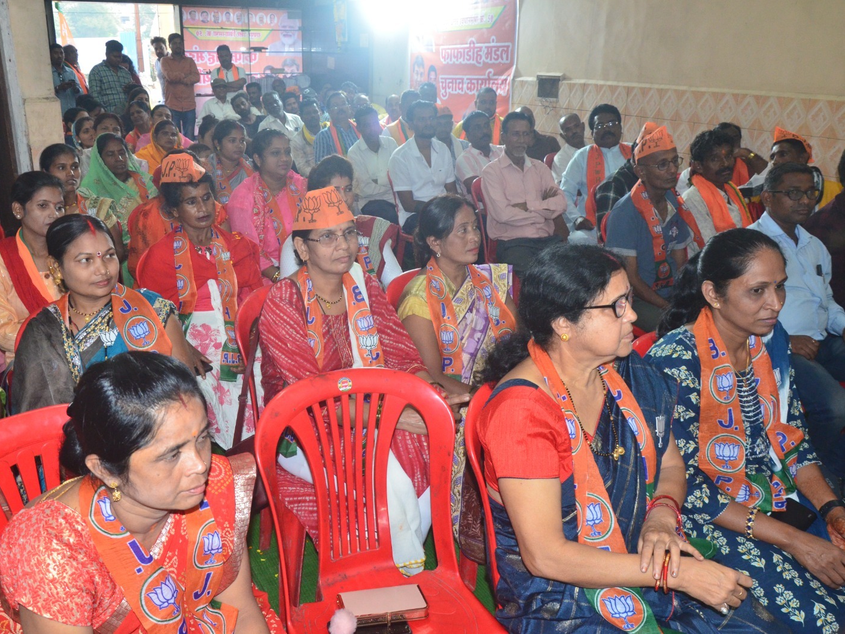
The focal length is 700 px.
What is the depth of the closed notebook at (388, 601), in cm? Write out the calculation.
Edge pixels: (340, 606), (424, 596)
Physical size: about 21.7 cm
Size in the image = sqrt((424 - 340)^2 + (606 - 596)^2) = 85 px
Depth = focal length * physical size / size in the image = 700 * 21.7 / 85 = 178.7 cm
